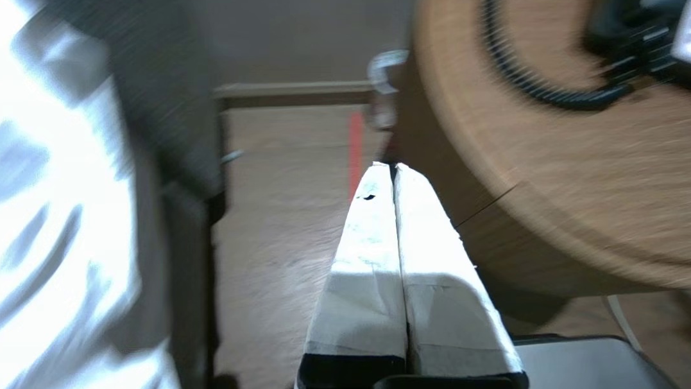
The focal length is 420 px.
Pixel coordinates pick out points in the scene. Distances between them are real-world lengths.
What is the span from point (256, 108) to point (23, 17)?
71.9 cm

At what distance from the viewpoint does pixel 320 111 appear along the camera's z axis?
1.022 meters

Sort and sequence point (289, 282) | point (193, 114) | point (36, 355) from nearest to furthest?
point (36, 355) < point (193, 114) < point (289, 282)

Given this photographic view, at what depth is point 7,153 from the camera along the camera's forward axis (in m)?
0.285

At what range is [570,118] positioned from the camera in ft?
1.094

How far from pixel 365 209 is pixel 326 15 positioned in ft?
2.268

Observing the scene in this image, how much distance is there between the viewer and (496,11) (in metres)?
0.353

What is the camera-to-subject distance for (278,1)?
2.228ft

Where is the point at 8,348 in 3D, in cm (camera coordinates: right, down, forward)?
(-20.9, 9.5, 25.6)

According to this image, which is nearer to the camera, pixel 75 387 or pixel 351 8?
pixel 75 387

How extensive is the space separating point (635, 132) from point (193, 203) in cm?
61.9

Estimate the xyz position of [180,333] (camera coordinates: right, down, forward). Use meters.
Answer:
(-0.231, 0.195, 0.580)

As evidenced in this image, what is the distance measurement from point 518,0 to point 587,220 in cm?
19.7

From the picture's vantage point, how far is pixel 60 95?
12.32 inches

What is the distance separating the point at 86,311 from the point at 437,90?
1.041 ft

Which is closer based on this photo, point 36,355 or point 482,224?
point 36,355

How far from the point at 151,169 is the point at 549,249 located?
1.508 ft

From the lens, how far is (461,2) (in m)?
0.354

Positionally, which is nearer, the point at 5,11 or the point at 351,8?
the point at 5,11

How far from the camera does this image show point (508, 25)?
0.354 meters

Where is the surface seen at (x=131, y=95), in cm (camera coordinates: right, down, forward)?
(-21.3, -9.7, 41.4)

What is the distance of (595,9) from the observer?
324 millimetres

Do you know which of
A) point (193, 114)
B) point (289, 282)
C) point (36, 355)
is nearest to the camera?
point (36, 355)
